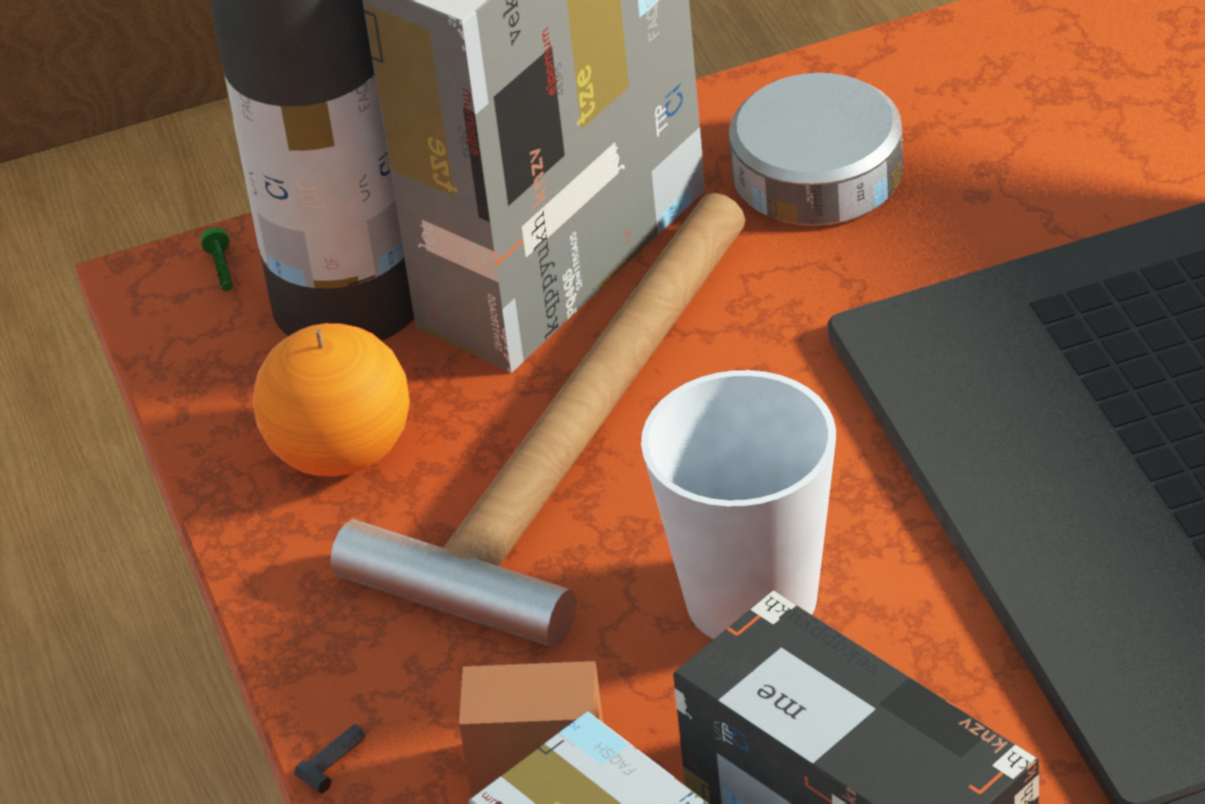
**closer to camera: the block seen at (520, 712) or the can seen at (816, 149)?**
the block

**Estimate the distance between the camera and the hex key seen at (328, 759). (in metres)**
about 1.50 m

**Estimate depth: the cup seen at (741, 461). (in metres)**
about 1.54 m

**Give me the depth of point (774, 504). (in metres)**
about 1.46 m

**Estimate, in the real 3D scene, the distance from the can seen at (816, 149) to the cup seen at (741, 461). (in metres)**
about 0.24 m

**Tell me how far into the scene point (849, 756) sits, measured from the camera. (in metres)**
about 1.38 m

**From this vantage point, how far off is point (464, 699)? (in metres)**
about 1.46 m

